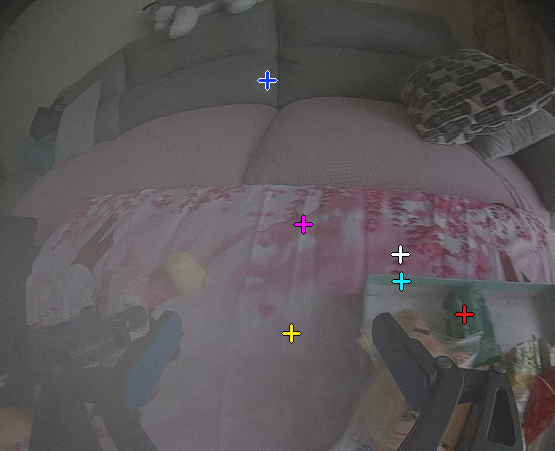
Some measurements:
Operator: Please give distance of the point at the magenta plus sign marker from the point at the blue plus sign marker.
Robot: around 0.733 m
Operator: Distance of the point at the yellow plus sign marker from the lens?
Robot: around 0.170 m
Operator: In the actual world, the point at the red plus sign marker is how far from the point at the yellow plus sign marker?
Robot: around 0.152 m
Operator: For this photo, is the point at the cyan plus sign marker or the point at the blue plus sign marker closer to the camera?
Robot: the point at the cyan plus sign marker
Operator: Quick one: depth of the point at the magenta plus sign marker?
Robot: around 0.257 m
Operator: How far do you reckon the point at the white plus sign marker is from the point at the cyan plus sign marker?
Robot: around 0.051 m
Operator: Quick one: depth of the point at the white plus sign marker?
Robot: around 0.211 m
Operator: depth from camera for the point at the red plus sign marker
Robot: around 0.133 m
